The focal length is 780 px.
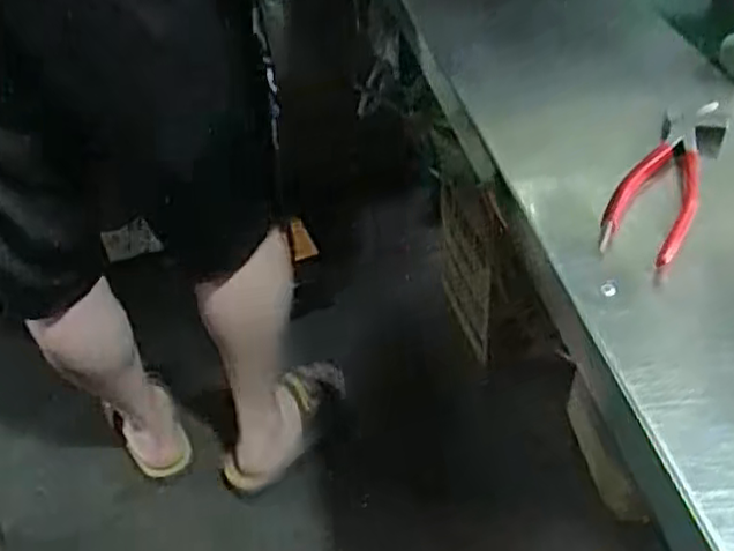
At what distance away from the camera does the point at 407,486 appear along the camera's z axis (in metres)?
1.210

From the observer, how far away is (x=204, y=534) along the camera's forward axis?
4.000 ft

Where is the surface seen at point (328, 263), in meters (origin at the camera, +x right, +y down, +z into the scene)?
(-0.076, -0.023, 1.542)

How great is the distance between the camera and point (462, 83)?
55.92 inches

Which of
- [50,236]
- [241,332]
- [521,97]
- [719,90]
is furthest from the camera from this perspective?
[521,97]

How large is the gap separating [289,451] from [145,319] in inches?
11.97

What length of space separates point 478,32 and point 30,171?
80.9cm

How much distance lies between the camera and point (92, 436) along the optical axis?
1231 millimetres

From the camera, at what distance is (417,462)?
1217 millimetres

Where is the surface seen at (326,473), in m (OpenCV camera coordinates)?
(-0.064, 0.307, 1.230)

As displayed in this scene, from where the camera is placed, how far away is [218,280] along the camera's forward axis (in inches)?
40.97

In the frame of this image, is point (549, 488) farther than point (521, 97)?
No

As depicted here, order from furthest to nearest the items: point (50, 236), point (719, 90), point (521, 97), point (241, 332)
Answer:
point (521, 97), point (241, 332), point (50, 236), point (719, 90)

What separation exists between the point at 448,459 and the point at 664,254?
781 millimetres

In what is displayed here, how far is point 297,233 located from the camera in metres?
1.414

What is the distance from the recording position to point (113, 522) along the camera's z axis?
3.994 ft

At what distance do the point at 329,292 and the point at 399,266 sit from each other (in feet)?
0.489

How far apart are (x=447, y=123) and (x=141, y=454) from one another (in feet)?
2.506

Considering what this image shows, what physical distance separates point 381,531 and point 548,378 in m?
0.344

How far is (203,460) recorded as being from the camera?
123.1cm

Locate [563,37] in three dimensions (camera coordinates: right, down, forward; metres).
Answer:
(0.309, -0.374, 1.226)

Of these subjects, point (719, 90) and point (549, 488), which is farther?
point (549, 488)
